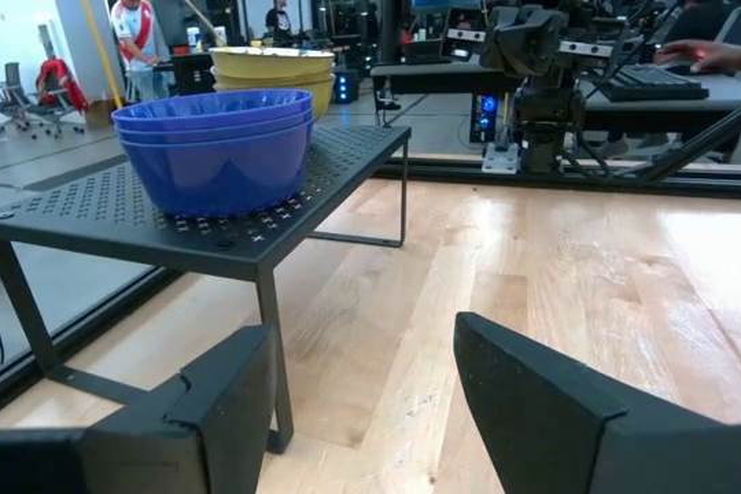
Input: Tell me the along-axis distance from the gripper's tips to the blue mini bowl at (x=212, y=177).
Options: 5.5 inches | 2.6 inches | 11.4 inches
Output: 5.5 inches
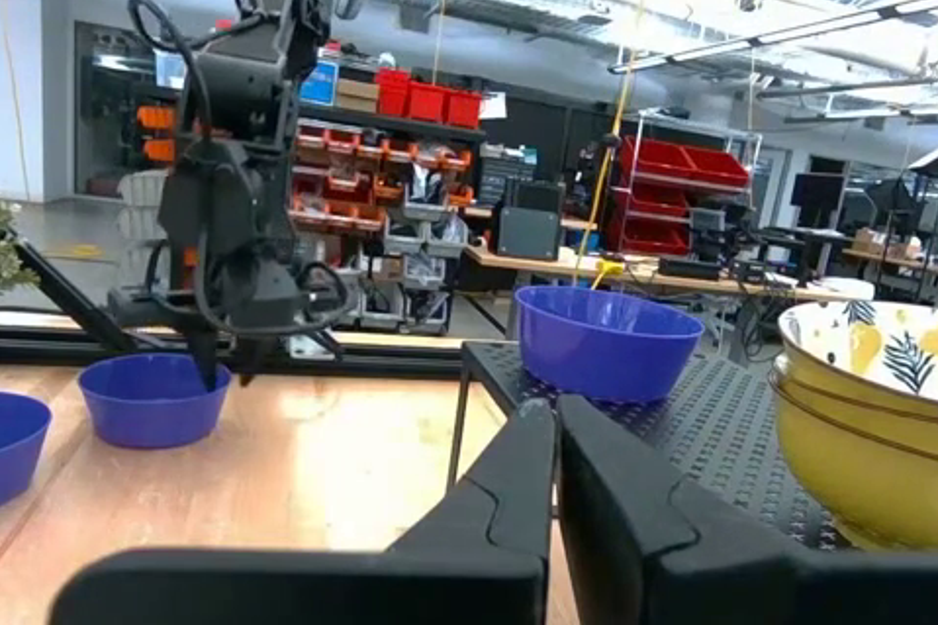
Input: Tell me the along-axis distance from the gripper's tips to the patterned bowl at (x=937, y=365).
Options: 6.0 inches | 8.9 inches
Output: 6.0 inches
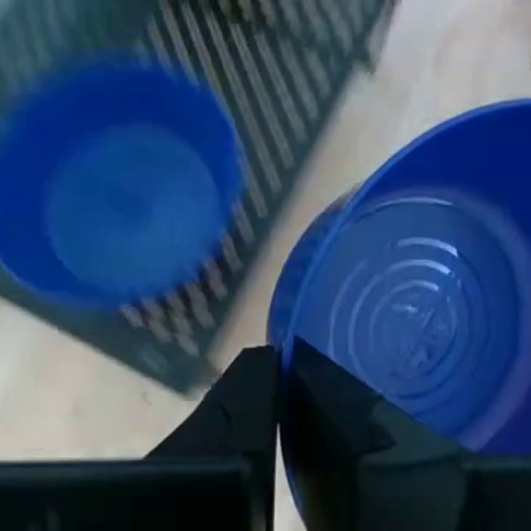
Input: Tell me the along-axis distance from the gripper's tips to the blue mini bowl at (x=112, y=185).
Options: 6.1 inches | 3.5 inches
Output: 6.1 inches
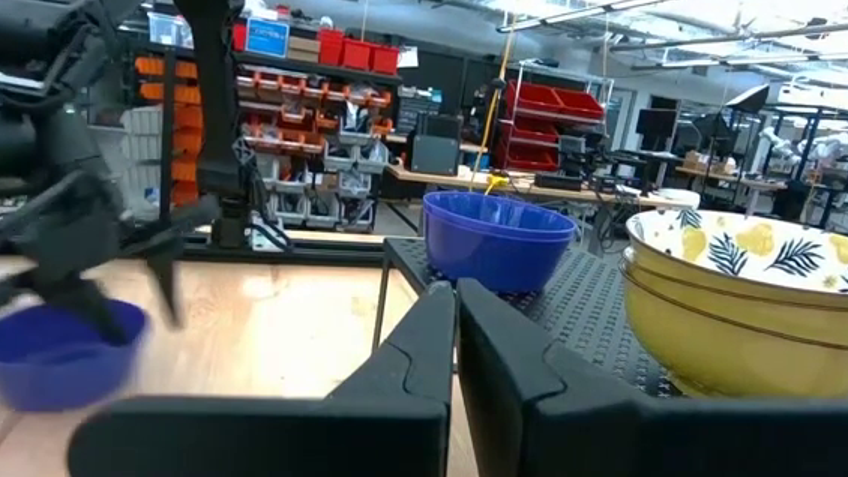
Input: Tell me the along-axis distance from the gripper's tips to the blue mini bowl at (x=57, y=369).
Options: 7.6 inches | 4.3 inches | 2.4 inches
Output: 7.6 inches
